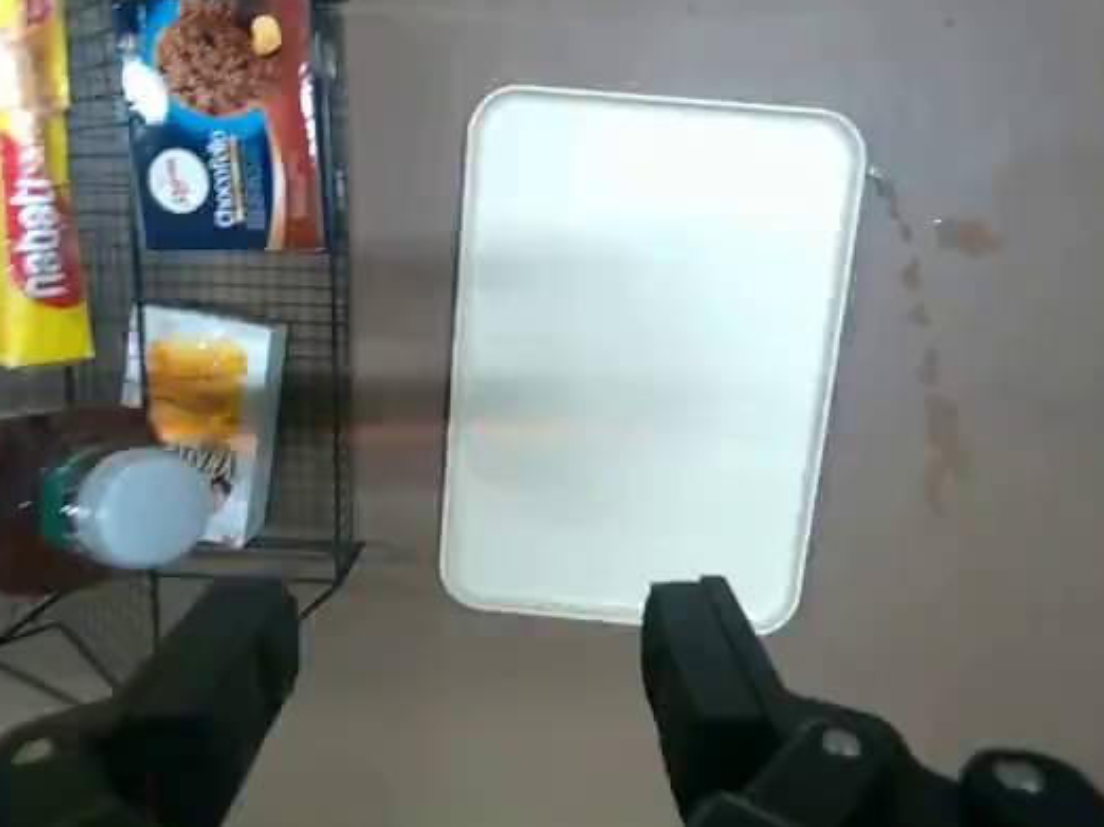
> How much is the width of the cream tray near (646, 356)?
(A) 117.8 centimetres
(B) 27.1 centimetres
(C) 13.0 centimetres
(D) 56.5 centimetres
(B) 27.1 centimetres
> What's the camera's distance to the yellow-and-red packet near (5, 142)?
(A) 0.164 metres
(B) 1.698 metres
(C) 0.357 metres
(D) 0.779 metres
(C) 0.357 metres
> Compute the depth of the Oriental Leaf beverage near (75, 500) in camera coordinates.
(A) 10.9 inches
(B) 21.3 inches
(A) 10.9 inches
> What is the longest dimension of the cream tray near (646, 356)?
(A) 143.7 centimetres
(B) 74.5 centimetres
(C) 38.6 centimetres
(C) 38.6 centimetres
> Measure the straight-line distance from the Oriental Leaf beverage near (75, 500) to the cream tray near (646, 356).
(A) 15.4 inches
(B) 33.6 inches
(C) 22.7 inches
(A) 15.4 inches
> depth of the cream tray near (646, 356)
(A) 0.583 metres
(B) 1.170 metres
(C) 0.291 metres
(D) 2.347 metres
(A) 0.583 metres
